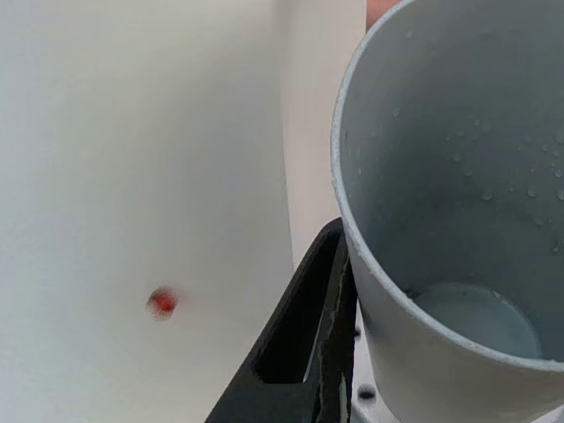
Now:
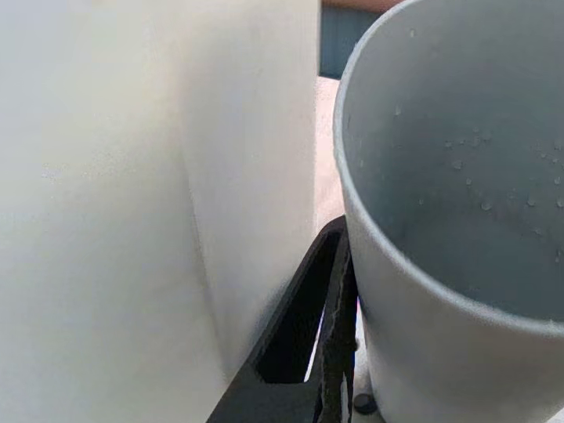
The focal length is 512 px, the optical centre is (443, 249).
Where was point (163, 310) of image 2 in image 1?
[266, 317]
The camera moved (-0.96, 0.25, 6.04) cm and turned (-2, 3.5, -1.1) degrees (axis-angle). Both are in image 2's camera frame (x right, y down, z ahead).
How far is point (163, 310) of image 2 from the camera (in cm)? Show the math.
Match in image 1: (266, 317)
Lens distortion: small
With the camera's turn undone = (266, 317) rotated by (2, -3.5, 1.1) degrees = (230, 296)
Parallax in x = 230 - 163 = 67 px
Pixels from centre = 230 - 443 = -213 px
Depth = (focal length * move right - pixels from centre * move ahead) / parallax = (512 * (-0.96) - (-213) * 6.04) / 67 = (-491.52 - (-1286.52)) / 67 = 795 / 67 = 11.9 cm
